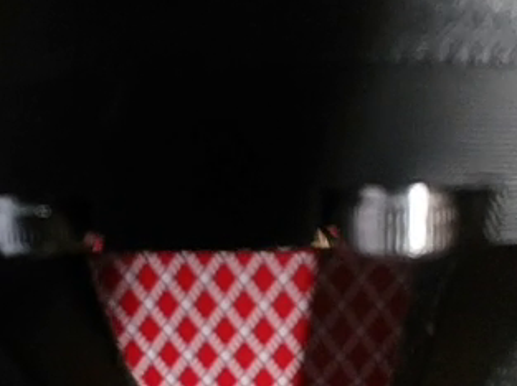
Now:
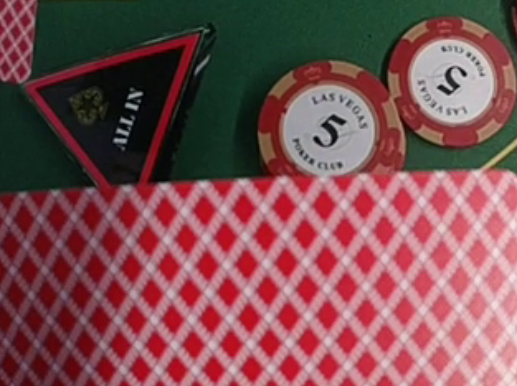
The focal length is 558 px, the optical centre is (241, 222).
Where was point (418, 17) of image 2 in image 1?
hidden
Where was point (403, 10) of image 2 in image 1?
hidden
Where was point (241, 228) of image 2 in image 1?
moved
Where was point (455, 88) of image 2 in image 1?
hidden
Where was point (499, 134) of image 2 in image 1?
hidden
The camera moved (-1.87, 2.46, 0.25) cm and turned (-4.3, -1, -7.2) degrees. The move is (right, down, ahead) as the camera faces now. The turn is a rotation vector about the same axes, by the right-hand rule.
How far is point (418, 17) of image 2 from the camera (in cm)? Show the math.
In image 1: hidden, so can't triangulate
Estimated depth ≈ 15.7 cm
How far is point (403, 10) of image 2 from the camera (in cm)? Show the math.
In image 1: hidden, so can't triangulate
Estimated depth ≈ 15.8 cm
